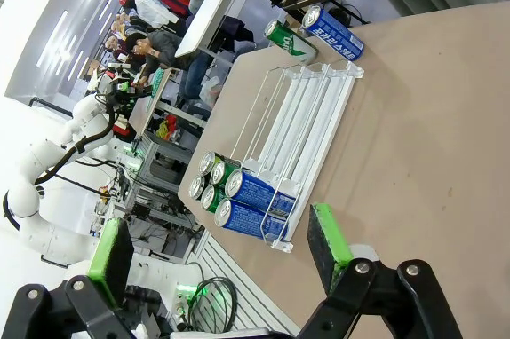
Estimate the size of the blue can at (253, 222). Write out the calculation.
True span ≈ 12.6 cm
Opposite edges: (215, 210), (280, 231)
Span in pixels = sqrt((280 - 215)^2 + (231 - 210)^2) = 68 px
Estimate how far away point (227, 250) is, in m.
0.75
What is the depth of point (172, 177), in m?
2.84
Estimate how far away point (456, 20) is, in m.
0.42
